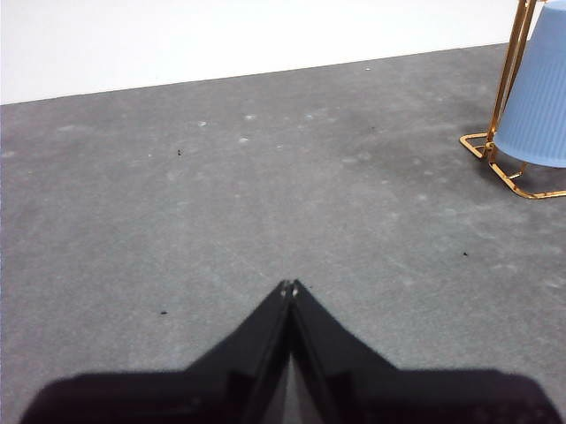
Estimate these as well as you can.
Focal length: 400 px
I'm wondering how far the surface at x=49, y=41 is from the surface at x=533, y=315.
about 701 millimeters
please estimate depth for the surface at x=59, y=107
about 610 millimeters
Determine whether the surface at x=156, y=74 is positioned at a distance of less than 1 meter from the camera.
yes
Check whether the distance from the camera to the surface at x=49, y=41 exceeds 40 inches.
no
